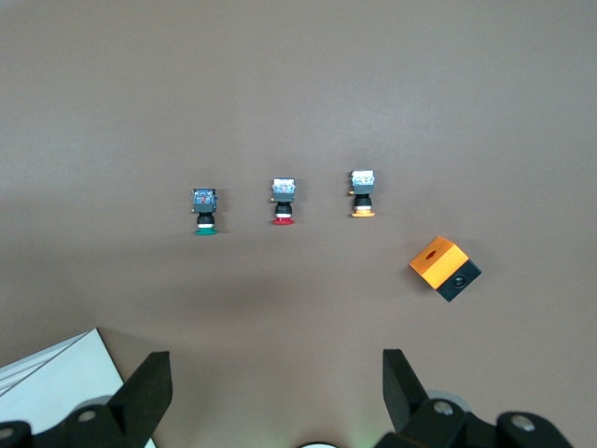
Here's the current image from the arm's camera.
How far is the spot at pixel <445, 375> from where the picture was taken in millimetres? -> 674
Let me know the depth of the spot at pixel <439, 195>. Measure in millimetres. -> 622
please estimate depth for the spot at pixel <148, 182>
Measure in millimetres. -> 634
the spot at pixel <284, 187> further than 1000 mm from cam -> Nope
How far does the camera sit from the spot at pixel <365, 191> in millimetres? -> 597
